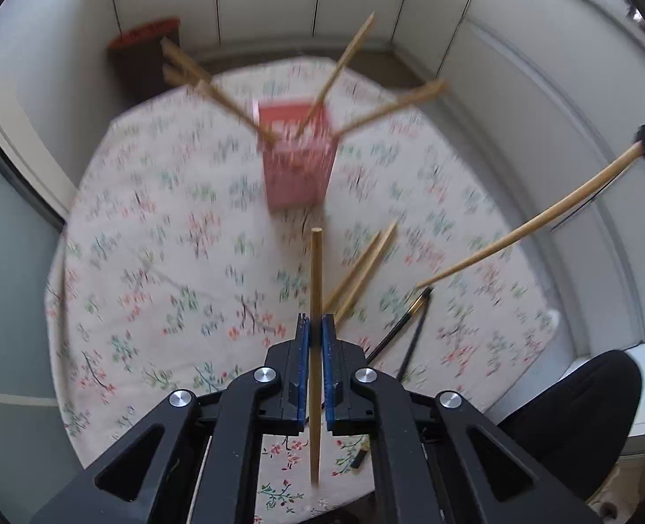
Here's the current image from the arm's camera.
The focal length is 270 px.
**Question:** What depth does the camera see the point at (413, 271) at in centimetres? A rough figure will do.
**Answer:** 30 cm.

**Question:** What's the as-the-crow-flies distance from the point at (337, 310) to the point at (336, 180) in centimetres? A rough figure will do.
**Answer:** 17 cm.

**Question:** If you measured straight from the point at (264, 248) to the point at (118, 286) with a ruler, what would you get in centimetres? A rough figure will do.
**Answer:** 18 cm.

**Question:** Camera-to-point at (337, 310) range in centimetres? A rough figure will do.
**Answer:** 27 cm.

